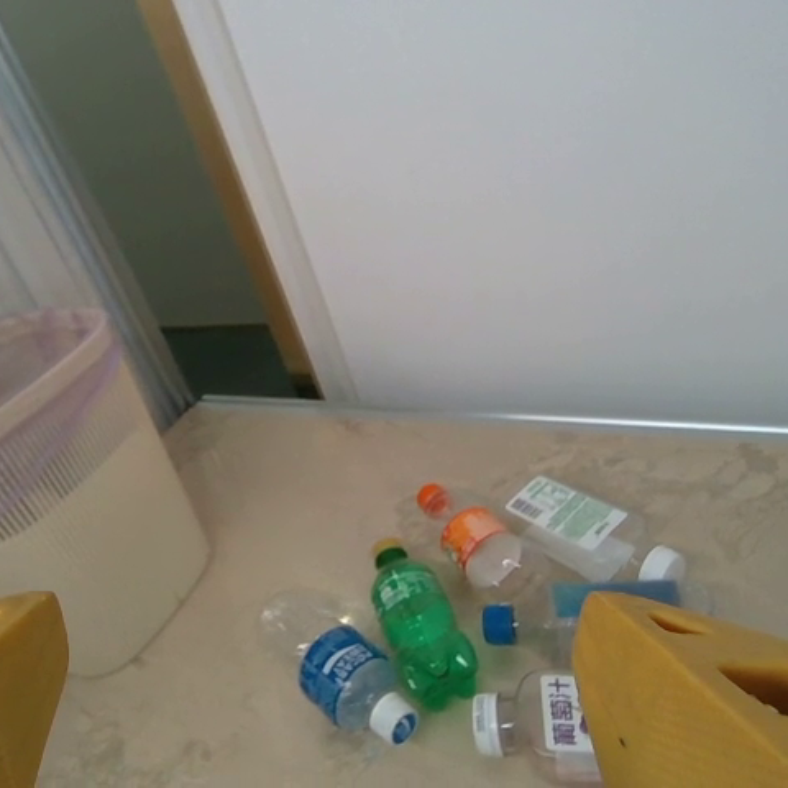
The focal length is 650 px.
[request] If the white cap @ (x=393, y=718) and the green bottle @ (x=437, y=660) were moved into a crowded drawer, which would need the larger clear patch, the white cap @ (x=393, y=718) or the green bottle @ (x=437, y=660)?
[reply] The green bottle.
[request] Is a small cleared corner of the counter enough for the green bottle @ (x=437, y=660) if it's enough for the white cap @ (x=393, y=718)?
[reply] No.
